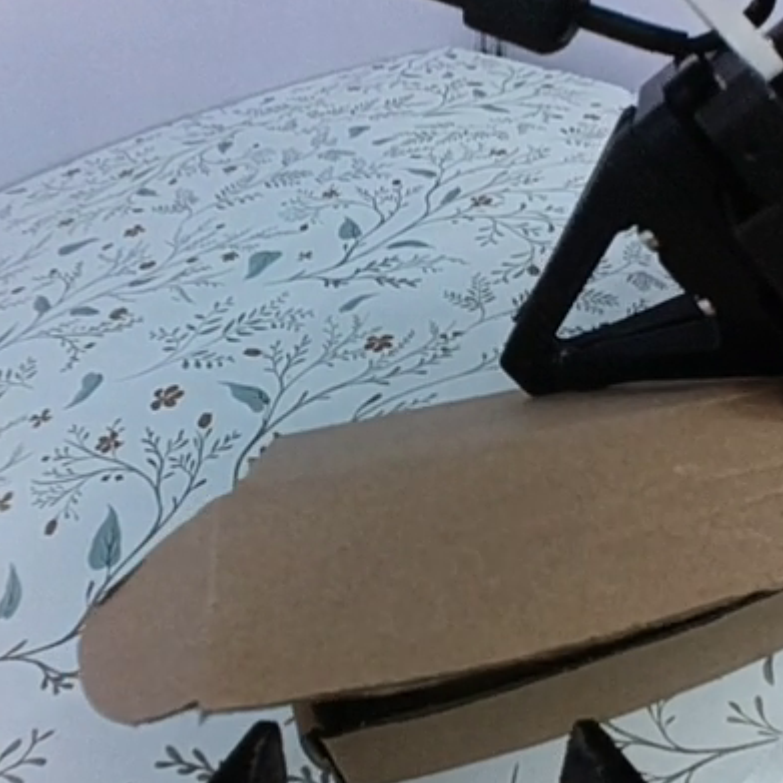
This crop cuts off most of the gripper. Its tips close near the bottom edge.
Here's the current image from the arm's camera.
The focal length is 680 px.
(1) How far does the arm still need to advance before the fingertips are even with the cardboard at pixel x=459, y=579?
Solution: 0.014 meters
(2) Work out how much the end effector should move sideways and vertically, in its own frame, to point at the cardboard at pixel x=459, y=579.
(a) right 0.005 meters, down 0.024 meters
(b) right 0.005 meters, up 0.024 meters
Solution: (b) right 0.005 meters, up 0.024 meters
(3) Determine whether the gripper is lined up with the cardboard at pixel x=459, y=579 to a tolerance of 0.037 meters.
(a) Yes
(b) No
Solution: (a) Yes
